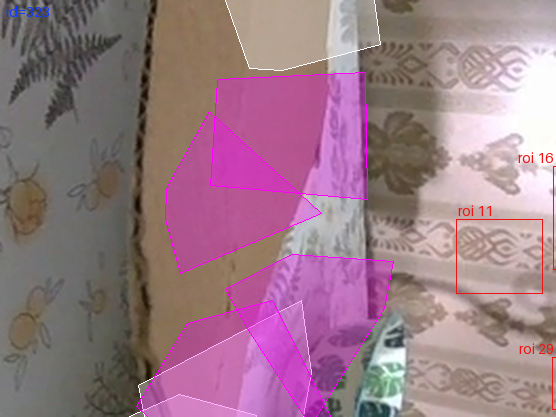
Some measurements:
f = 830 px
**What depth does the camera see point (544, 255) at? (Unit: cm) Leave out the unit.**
61.5

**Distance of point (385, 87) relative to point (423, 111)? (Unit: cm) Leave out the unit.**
3.1

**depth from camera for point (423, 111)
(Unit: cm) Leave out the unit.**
58.2

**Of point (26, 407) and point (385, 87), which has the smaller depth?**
point (26, 407)

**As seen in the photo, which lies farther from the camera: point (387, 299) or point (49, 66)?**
point (387, 299)

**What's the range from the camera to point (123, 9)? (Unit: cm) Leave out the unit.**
27.7

